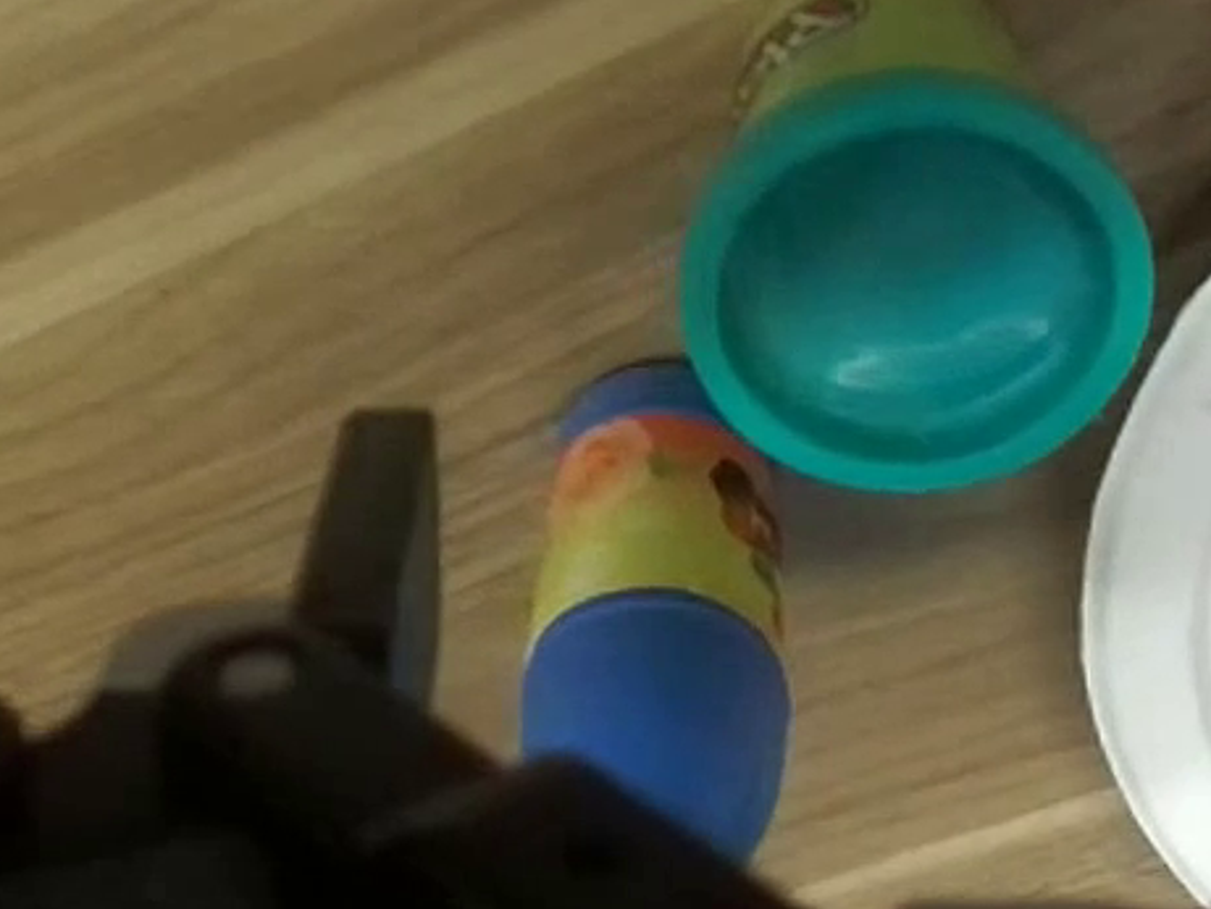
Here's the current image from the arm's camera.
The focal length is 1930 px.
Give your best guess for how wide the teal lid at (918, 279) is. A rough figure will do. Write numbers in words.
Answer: Fifty millimetres.
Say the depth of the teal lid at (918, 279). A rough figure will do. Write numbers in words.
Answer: Two hundred twelve millimetres.
